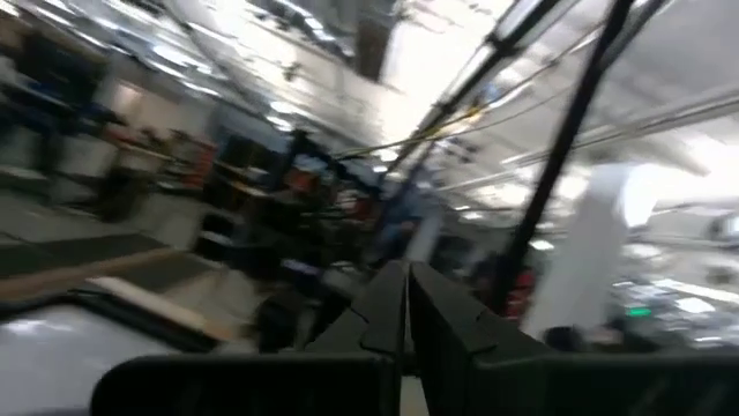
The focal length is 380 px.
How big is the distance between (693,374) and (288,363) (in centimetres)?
3.9

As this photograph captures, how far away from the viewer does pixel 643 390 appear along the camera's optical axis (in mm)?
36

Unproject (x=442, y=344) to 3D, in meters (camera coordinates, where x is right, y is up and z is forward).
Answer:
(0.013, -0.025, 0.071)

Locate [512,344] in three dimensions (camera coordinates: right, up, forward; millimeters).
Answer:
(23, -22, 61)

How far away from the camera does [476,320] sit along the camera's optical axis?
2.73 inches

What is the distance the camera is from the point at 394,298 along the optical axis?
0.259ft

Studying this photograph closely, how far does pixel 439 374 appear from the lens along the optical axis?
0.243ft

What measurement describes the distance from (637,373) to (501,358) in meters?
0.022

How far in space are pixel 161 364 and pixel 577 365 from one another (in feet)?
0.130

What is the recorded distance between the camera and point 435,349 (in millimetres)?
76

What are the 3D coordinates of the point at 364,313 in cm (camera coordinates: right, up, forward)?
(-0.2, -1.9, 7.2)

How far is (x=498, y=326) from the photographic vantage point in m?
0.067

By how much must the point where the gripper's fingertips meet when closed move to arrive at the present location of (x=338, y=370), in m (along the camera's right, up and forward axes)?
(-0.013, 0.004, -0.074)

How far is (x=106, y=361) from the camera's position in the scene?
640 mm

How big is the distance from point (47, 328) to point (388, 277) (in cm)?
82.8

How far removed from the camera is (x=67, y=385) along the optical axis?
0.554 meters

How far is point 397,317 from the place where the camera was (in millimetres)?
71
